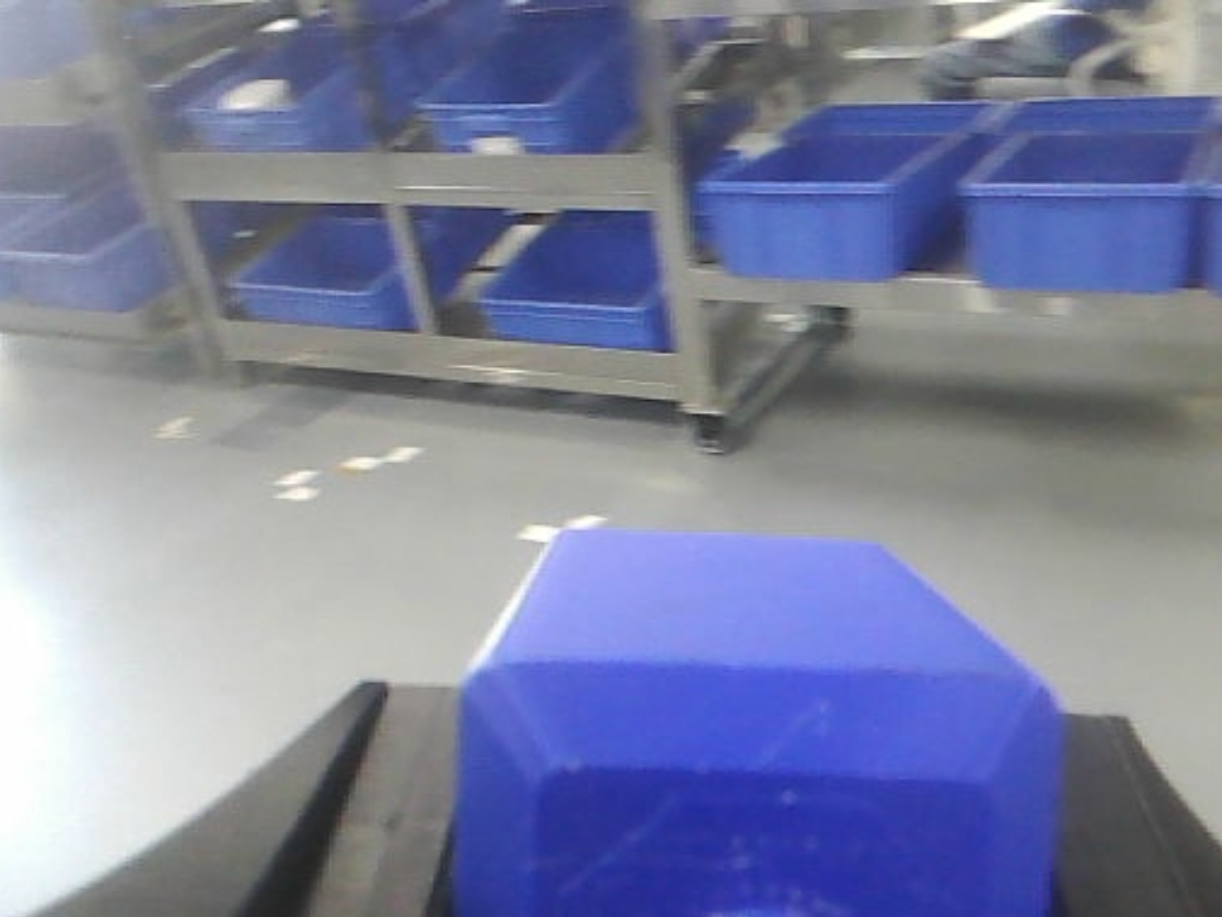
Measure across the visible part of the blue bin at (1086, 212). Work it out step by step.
True size ≈ 34.3 cm
Opposite edges: (966, 212), (1196, 212)
Size in the image = 1196 - 966 = 230 px
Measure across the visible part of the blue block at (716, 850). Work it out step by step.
True size ≈ 4.4 cm
Opposite edges: (454, 838), (1049, 867)
Size in the image = √((1049 - 454)² + (867 - 838)²) = 596 px
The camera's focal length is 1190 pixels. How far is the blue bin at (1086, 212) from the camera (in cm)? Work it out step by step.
Distance from the camera = focal length × true size / size in the image = 1190 × 34.3 / 230 = 177.5 cm
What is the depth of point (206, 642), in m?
2.018
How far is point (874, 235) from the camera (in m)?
2.012
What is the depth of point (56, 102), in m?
2.682
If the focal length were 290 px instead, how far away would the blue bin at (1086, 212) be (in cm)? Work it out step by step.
Distance from the camera = focal length × true size / size in the image = 290 × 34.3 / 230 = 43.2 cm
